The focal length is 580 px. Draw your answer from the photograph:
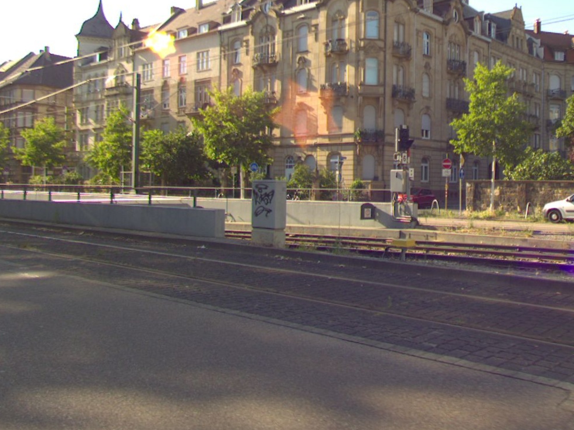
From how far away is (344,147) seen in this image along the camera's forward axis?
1821 inches

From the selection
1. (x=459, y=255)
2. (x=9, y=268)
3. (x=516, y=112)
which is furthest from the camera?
(x=516, y=112)

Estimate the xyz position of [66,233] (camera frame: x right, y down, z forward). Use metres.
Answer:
(-6.01, 0.45, 17.43)

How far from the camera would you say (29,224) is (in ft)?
64.7

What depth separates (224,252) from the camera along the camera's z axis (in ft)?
40.0

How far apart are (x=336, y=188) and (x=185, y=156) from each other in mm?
17917

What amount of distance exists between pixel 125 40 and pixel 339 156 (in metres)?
41.8

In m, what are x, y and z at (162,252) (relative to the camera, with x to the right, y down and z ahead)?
(-2.45, 0.72, 12.43)

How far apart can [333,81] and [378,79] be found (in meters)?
4.36

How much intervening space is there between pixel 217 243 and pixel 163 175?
43015 millimetres

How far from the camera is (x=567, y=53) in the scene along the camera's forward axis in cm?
6810

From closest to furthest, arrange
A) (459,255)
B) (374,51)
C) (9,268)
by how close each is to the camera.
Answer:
(9,268), (459,255), (374,51)

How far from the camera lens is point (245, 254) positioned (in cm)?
1186

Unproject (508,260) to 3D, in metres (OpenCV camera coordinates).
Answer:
(5.00, 1.03, 12.79)

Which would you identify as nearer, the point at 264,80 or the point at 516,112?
the point at 516,112

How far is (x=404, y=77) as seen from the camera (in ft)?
155

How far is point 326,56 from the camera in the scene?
47523mm

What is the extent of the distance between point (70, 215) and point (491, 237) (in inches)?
498

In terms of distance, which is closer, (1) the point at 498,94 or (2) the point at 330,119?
(1) the point at 498,94

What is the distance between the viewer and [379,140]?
148ft

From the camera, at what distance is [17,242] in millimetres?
14711

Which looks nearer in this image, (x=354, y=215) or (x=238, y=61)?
(x=354, y=215)

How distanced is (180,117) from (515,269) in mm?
54826
